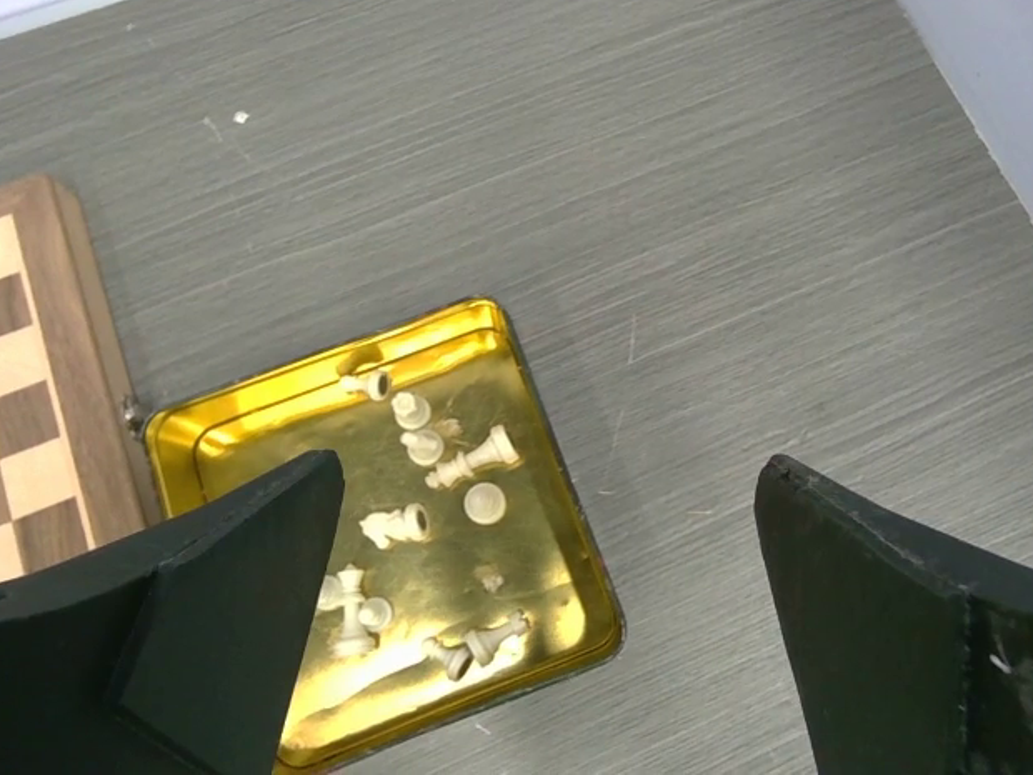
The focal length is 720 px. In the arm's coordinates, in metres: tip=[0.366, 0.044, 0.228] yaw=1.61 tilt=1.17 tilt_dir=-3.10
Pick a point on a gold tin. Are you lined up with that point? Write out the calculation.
Gold tin: at (484, 570)
Going straight down, the gripper lands at: (556, 546)
Offset right in the image ≈ -0.035 m
Offset up in the image ≈ -0.012 m
Image right, in the arm's axes = (cos(yaw), sin(yaw)) = (cos(1.61), sin(1.61)) = (-0.039, 0.999)
Image up, in the arm's axes = (-sin(yaw), cos(yaw)) = (-0.999, -0.039)
Move = offset right · image right + offset up · image up = -0.035 · (-0.039, 0.999) + (-0.012) · (-0.999, -0.039) = (0.013, -0.034) m
Target = tip + move = (0.366, 0.044) + (0.013, -0.034) = (0.379, 0.010) m
Length of the move = √(0.013² + (-0.034)²) = 0.036 m
Lined up (within 0.02 m)? 0.036 ≥ 0.02, so no
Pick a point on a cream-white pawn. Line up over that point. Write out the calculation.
Cream-white pawn: at (390, 525)
Going straight down, the gripper lands at: (556, 546)
Offset right in the image ≈ -0.082 m
Offset up in the image ≈ 0.010 m
Image right, in the arm's axes = (cos(yaw), sin(yaw)) = (cos(1.61), sin(1.61)) = (-0.039, 0.999)
Image up, in the arm's axes = (-sin(yaw), cos(yaw)) = (-0.999, -0.039)
Move = offset right · image right + offset up · image up = -0.082 · (-0.039, 0.999) + 0.010 · (-0.999, -0.039) = (-0.007, -0.082) m
Target = tip + move = (0.366, 0.044) + (-0.007, -0.082) = (0.359, -0.038) m
Length of the move = √((-0.007)² + (-0.082)²) = 0.082 m
Lined up already (within 0.02 m)? 0.082 ≥ 0.02, so no
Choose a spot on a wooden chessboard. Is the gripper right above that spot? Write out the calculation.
Wooden chessboard: at (2, 482)
Going straight down, the gripper lands at: (556, 546)
Offset right in the image ≈ -0.260 m
Offset up in the image ≈ 0.028 m
Image right, in the arm's axes = (cos(yaw), sin(yaw)) = (cos(1.61), sin(1.61)) = (-0.039, 0.999)
Image up, in the arm's axes = (-sin(yaw), cos(yaw)) = (-0.999, -0.039)
Move = offset right · image right + offset up · image up = -0.260 · (-0.039, 0.999) + 0.028 · (-0.999, -0.039) = (-0.018, -0.261) m
Target = tip + move = (0.366, 0.044) + (-0.018, -0.261) = (0.348, -0.217) m
Length of the move = √((-0.018)² + (-0.261)²) = 0.262 m
Lined up (within 0.02 m)? 0.262 ≥ 0.02, so no
